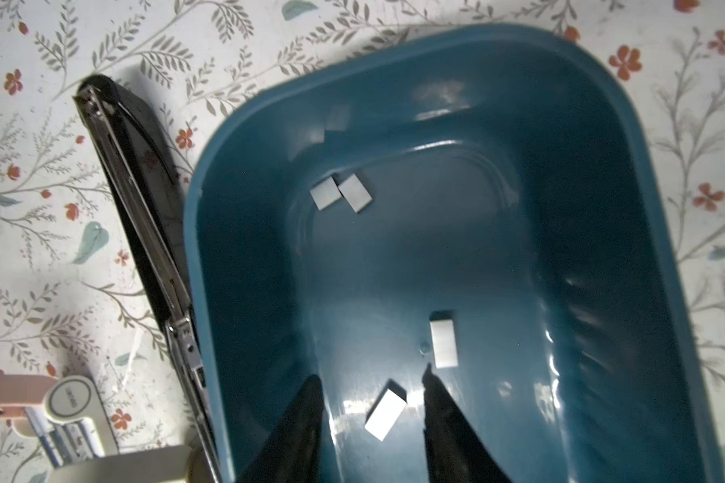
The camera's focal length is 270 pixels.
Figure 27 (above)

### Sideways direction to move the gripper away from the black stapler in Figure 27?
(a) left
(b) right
(b)

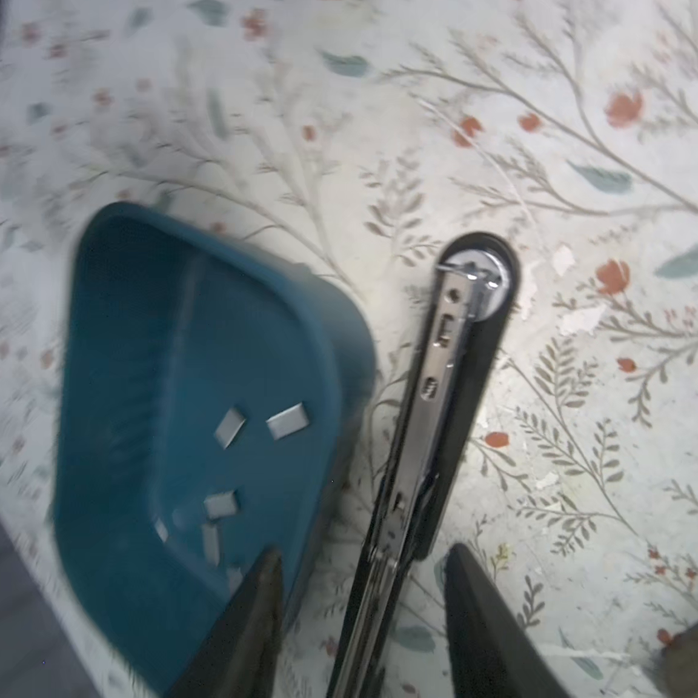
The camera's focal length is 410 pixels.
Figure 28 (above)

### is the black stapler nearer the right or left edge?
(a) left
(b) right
(b)

